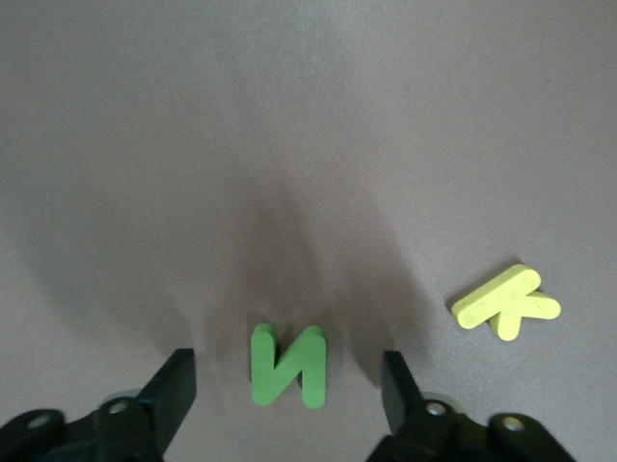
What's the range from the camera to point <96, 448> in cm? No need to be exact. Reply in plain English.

Along the camera's viewing axis, point <96, 448> is 10 centimeters out.

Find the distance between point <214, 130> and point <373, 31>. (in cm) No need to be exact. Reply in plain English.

The vector from point <214, 130> to point <373, 31> has a length of 7 centimeters.

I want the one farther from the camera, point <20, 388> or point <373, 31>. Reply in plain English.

For point <20, 388> versus point <373, 31>, the deeper object is point <20, 388>.

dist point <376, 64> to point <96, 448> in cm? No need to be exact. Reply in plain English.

As the crow flies, point <376, 64> to point <96, 448> is 15 centimeters.

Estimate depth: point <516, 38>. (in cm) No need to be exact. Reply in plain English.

From the lens, point <516, 38> is about 13 centimeters away.

